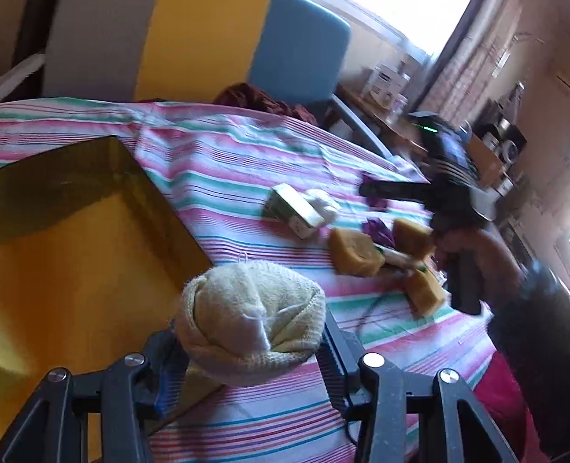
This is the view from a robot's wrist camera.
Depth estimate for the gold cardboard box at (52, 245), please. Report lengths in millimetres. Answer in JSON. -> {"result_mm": 187}
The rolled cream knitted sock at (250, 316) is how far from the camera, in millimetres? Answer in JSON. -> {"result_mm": 75}
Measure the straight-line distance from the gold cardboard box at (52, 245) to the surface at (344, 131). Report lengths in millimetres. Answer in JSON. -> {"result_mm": 1556}
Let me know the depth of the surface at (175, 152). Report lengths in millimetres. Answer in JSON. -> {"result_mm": 356}
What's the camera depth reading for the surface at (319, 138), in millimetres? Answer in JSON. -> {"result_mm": 589}
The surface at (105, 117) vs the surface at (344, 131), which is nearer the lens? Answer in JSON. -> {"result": "surface at (105, 117)"}
